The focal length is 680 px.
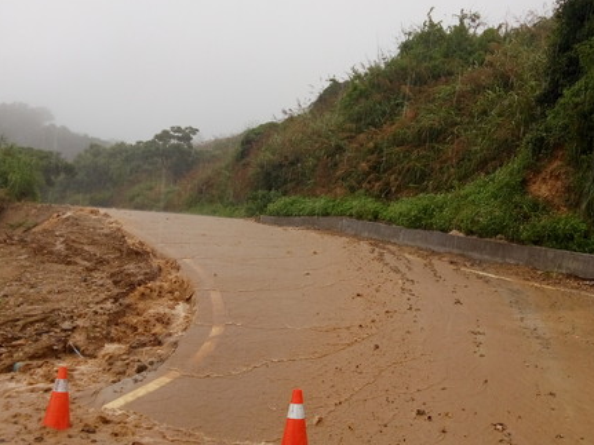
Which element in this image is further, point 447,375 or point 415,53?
point 415,53

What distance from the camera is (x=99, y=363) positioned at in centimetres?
660

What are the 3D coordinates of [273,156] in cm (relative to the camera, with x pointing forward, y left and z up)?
(3101, 108, 303)

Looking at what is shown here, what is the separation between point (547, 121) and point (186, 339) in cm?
1103

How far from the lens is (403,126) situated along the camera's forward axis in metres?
23.1

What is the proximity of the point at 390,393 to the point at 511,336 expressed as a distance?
2.58 meters

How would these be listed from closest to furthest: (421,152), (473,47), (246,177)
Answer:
(421,152) < (473,47) < (246,177)

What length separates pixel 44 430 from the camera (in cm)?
452

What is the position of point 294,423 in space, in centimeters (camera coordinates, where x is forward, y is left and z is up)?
(389, 2, -117)

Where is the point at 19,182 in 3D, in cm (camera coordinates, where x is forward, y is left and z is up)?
(2310, 954, 137)

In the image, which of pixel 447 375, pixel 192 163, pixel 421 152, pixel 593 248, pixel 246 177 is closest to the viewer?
pixel 447 375

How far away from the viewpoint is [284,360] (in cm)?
664

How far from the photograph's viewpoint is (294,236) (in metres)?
18.0

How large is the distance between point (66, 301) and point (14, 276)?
2.14 m

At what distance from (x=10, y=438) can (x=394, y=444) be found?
258 cm

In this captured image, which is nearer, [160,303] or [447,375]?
[447,375]

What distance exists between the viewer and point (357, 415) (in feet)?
17.1

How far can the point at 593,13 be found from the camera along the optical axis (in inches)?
572

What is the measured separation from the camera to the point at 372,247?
51.8 ft

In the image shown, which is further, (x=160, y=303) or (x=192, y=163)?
(x=192, y=163)

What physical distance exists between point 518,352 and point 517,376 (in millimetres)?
882

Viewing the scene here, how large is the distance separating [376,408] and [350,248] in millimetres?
10008

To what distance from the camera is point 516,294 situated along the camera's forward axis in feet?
33.8
